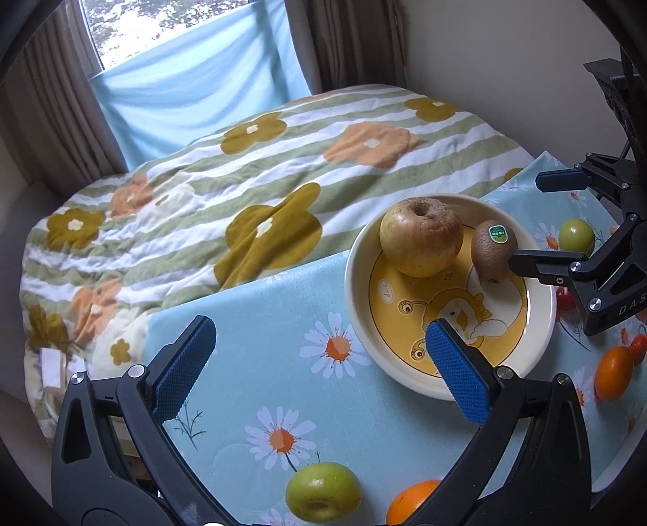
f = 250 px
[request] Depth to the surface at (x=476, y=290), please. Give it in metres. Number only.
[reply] 0.199
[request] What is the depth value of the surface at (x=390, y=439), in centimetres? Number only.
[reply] 14.5
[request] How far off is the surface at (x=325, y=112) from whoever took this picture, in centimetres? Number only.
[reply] 85.9
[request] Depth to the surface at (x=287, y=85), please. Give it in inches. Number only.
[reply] 46.9
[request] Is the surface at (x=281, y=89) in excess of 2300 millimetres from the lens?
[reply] No
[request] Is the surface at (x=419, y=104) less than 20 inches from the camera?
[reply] No
